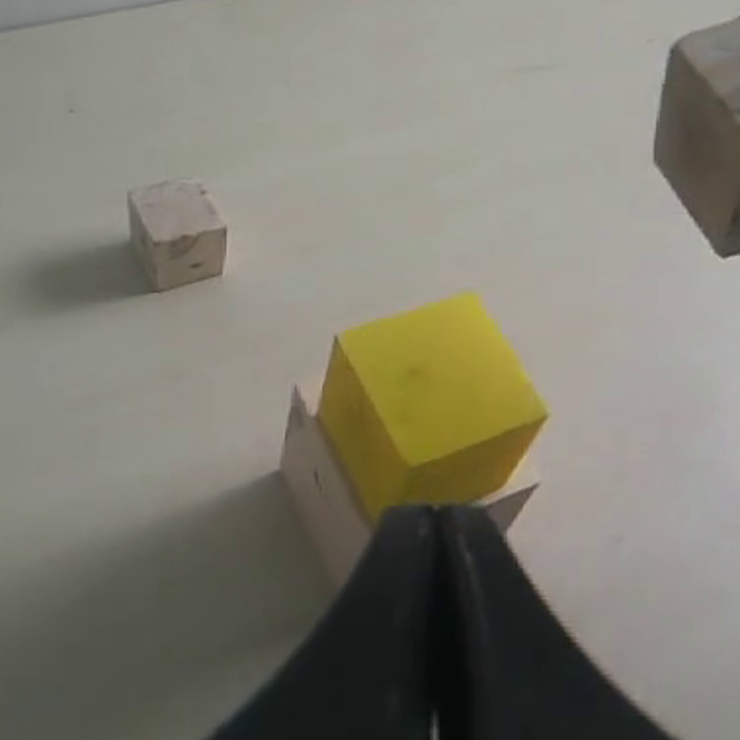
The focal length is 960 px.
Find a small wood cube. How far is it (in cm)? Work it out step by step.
Location: (176, 223)
Endpoints: (164, 181), (192, 281)
Size in the image = √((192 − 164)² + (281 − 181)²) = 104 px
Actual size ≈ 5.4 cm
Distance from the camera = focal length × actual size / size in the image = 960 × 5.4 / 104 = 49.8 cm
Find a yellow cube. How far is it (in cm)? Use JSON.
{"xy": [432, 412], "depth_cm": 34.1}
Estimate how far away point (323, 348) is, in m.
0.518
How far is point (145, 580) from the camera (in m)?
0.426
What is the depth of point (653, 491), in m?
0.508
